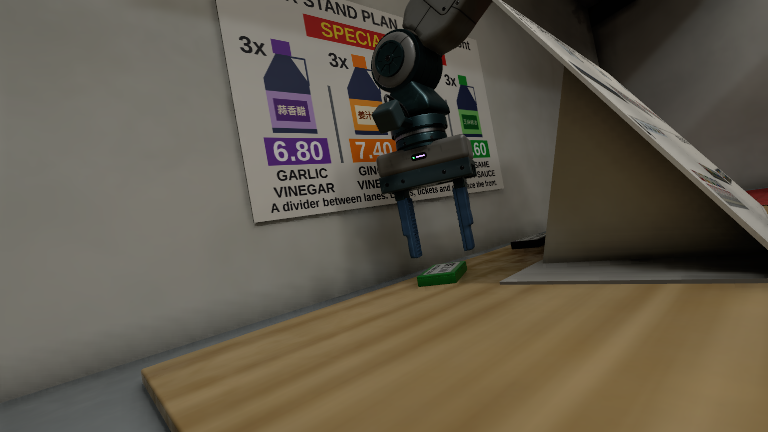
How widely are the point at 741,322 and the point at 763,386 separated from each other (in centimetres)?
6.7

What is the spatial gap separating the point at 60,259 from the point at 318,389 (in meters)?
0.31

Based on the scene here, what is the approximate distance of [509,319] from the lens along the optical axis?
0.781 feet

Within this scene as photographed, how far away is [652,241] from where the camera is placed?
0.32m

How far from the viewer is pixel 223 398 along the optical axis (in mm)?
194

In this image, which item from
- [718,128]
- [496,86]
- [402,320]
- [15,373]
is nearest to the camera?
[402,320]

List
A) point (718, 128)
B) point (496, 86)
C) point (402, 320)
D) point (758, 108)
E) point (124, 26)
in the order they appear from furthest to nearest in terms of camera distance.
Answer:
1. point (718, 128)
2. point (758, 108)
3. point (496, 86)
4. point (124, 26)
5. point (402, 320)

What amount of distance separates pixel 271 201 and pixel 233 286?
0.11 metres

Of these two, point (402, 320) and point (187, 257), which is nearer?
point (402, 320)

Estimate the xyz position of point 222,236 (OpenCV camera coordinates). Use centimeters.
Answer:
(-19.2, 2.4, 42.4)

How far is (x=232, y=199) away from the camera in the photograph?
0.44 m

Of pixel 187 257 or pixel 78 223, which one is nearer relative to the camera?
pixel 78 223

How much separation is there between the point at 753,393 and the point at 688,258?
22.8 cm

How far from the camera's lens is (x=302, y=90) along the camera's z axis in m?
0.51

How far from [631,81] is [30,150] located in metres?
1.52

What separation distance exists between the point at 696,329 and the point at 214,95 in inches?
19.39

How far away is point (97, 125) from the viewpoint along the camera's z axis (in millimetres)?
364

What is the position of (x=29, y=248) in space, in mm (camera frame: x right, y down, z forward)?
(-320, 29, 322)

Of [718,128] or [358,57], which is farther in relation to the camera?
[718,128]

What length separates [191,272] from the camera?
1.310 ft

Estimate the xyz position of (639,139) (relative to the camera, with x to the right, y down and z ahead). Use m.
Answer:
(0.231, -0.069, 0.322)

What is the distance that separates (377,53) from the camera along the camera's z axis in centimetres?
41.9

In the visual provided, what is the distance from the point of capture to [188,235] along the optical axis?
40.2cm
